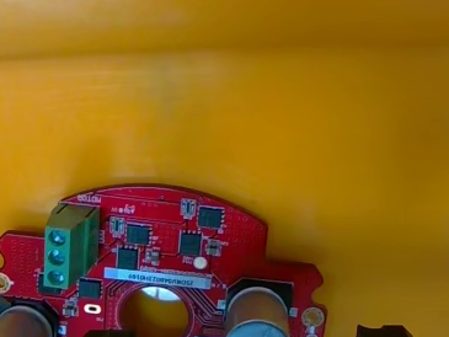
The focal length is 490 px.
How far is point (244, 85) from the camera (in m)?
0.114
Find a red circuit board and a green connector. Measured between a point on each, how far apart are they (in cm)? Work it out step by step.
Red circuit board: at (234, 245), depth ≈ 12.6 cm
Green connector: at (70, 240), depth ≈ 11.1 cm
Gap in the image plane ≈ 3.8 cm
Depth gap = 12.6 - 11.1 = 1.5 cm
Straight-line distance = sqrt(gap in the image plane^2 + depth gap^2) = sqrt(3.8^2 + 1.5^2) = 4.1 cm
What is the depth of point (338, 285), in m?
0.133
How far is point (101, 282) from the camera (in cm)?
12.8
